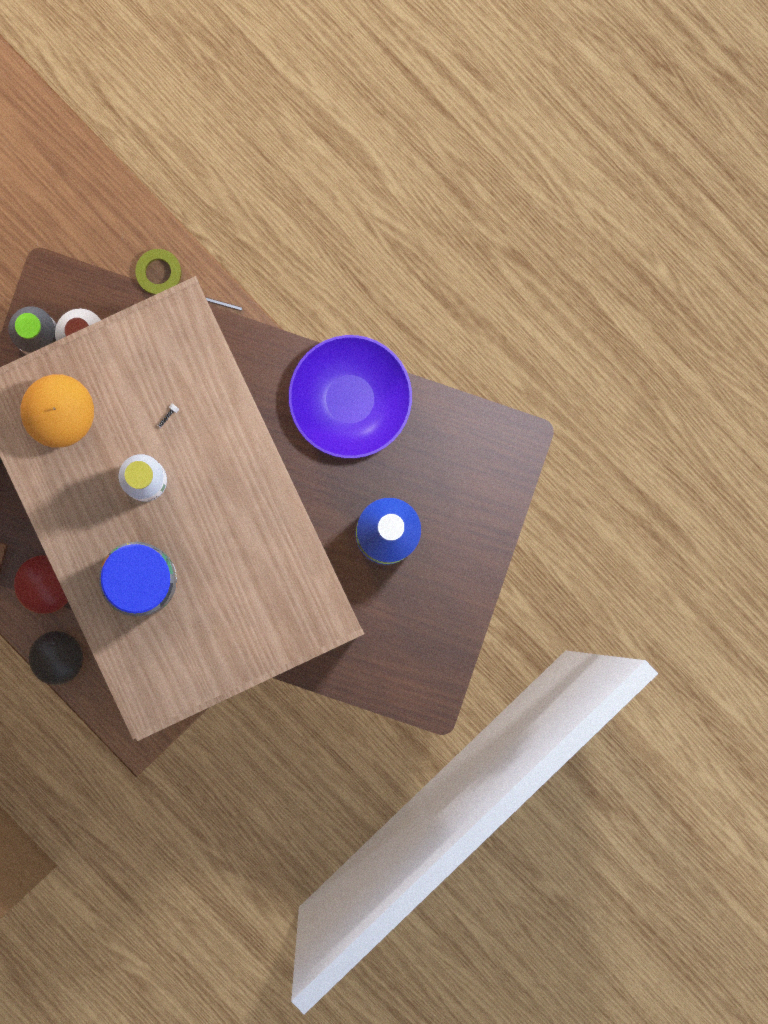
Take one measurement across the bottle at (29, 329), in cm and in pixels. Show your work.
True size ≈ 5.4 cm
Endpoints: (10, 338), (51, 319)
Apparent size = √((51 - 10)² + (338 - 319)²) = 45 px
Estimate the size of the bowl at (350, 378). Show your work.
True size ≈ 15.0 cm
Endpoints: (350, 335), (350, 457)
Apparent size = 457 - 335 = 122 px
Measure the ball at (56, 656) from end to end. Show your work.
True size ≈ 6.5 cm
Endpoints: (56, 631), (56, 684)
Apparent size = 684 - 631 = 53 px
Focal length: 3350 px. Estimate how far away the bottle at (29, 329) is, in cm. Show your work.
Distance = focal length · true size / apparent size = 3350 · 5.4 / 45 = 402.0 cm
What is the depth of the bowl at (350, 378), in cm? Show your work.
Distance = focal length · true size / apparent size = 3350 · 15.0 / 122 = 411.9 cm
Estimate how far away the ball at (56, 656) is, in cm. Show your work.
Distance = focal length · true size / apparent size = 3350 · 6.5 / 53 = 410.8 cm
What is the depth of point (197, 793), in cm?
483.8
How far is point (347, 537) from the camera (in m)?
4.149
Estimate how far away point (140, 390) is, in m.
3.726
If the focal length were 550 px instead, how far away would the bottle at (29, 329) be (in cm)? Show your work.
Distance = focal length · true size / apparent size = 550 · 5.4 / 45 = 66.0 cm
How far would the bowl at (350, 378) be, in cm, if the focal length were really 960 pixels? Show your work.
Distance = focal length · true size / apparent size = 960 · 15.0 / 122 = 118.0 cm
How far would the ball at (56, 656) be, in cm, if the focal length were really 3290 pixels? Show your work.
Distance = focal length · true size / apparent size = 3290 · 6.5 / 53 = 403.5 cm
